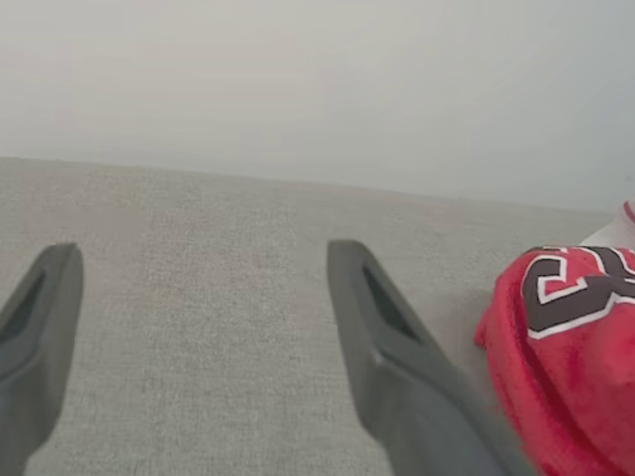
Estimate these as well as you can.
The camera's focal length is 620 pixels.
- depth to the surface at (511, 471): 3 inches
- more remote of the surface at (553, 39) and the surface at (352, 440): The surface at (553, 39)
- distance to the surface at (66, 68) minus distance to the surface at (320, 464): 14 inches
